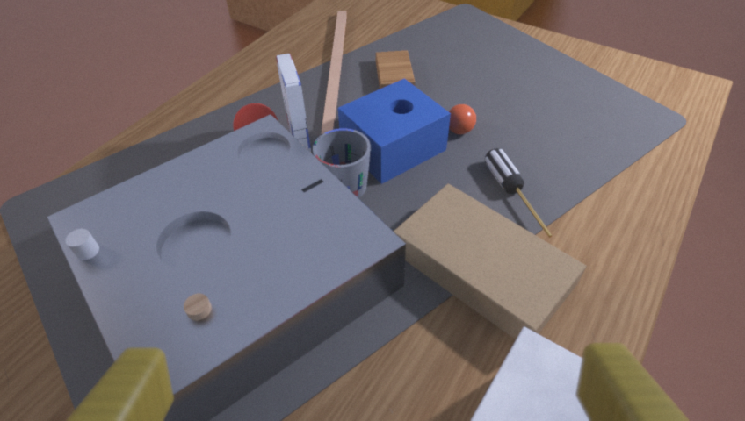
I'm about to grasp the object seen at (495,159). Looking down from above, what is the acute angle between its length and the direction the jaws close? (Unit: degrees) 73°.
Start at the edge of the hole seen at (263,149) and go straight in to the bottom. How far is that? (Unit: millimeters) 6 mm.
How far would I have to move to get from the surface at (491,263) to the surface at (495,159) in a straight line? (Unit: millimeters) 123 mm.
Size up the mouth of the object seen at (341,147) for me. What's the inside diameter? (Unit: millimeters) 44 mm.
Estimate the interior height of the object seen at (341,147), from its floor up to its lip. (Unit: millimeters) 45 mm.
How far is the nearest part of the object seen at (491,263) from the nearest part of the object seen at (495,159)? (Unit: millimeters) 19 mm.
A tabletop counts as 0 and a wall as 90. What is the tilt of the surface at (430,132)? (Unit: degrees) 90°.
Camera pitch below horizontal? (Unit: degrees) 49°.
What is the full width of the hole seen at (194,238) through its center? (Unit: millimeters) 51 mm.
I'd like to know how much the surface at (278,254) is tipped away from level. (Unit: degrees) 0°.
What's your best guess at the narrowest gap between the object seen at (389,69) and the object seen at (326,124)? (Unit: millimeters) 40 mm.
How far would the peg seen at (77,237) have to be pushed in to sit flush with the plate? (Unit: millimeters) 15 mm.
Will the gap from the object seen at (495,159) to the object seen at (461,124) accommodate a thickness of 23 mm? Yep.
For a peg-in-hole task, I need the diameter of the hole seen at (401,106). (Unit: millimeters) 22 mm.
